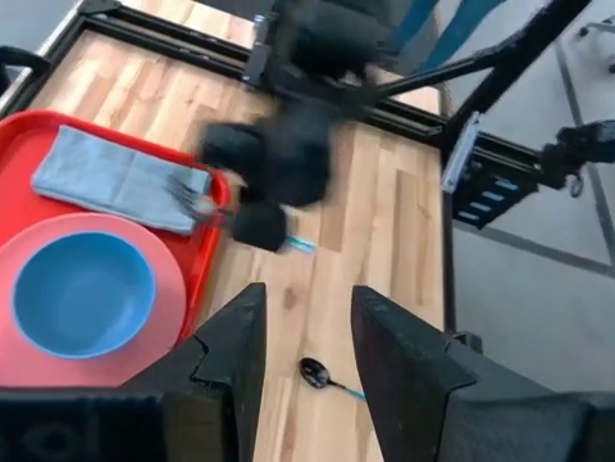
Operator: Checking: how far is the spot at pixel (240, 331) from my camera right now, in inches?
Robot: That's 3.1 inches.
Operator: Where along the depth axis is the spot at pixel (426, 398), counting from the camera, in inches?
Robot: The depth is 2.9 inches.
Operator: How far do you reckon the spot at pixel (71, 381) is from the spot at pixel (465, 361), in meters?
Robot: Straight line: 0.512 meters.
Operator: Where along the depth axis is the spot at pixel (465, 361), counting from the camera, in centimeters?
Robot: About 6.9 centimeters from the camera.
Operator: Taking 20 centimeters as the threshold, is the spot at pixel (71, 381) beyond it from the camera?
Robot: Yes
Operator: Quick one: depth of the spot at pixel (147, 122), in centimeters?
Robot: The camera is 68.5 centimeters from the spot at pixel (147, 122).
